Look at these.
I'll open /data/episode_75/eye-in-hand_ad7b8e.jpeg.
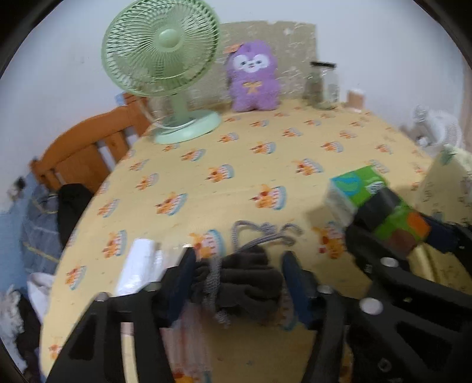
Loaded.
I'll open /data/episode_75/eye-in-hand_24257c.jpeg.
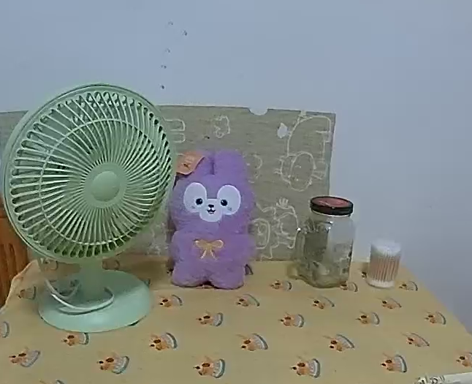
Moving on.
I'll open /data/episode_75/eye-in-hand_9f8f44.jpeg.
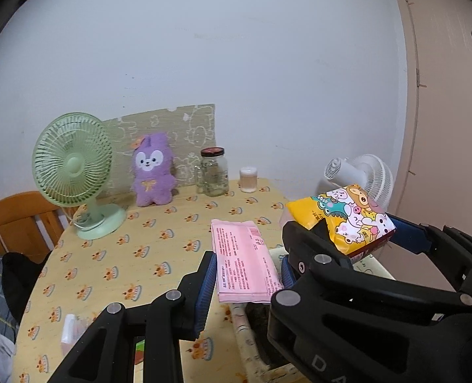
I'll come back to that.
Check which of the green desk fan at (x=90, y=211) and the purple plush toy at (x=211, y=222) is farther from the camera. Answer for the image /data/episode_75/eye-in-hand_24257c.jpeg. The purple plush toy.
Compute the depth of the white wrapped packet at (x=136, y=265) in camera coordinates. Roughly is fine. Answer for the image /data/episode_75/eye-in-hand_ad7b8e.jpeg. 13 centimetres.
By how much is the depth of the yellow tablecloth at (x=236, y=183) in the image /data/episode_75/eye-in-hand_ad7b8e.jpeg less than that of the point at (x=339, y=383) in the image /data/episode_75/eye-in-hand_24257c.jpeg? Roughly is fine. 26 centimetres.
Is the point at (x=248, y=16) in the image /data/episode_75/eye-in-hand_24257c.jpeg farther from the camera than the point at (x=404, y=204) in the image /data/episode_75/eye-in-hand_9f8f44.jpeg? No.
